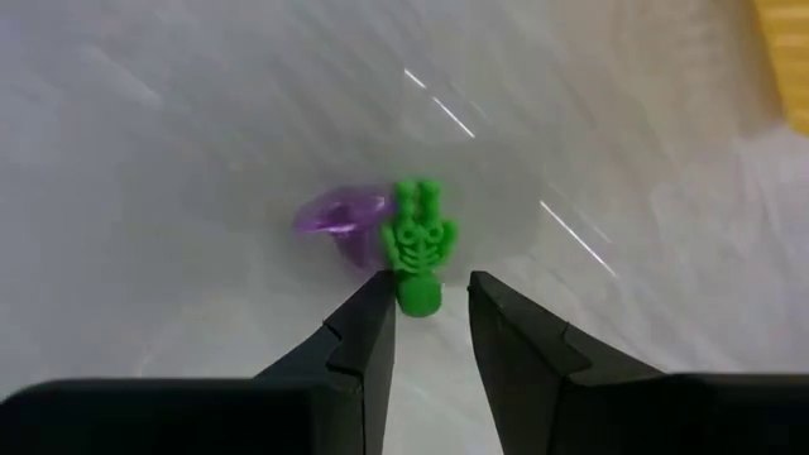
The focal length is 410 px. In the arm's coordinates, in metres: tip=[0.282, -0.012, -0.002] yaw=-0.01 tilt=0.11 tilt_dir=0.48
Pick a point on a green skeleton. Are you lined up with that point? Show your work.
Green skeleton: at (420, 235)
Where the gripper would land: (442, 293)
Error right in the picture ≈ -0.007 m
Error up in the picture ≈ 0.019 m
Picture right, in the arm's axes = (cos(yaw), sin(yaw)) = (cos(-0.01), sin(-0.01)) = (1.000, -0.010)
Picture up, in the arm's axes = (-sin(yaw), cos(yaw)) = (0.010, 1.000)
Move = error right × picture right + error up × picture up = -0.007 × (1.000, -0.010) + 0.019 × (0.010, 1.000) = (-0.007, 0.019) m
Target = tip + move = (0.282, -0.012) + (-0.007, 0.019) = (0.275, 0.007) m
Distance to move = √((-0.007)² + 0.019²) = 0.02025 m
Lined up (within 0.02 m)? 0.02025 ≥ 0.02, so no
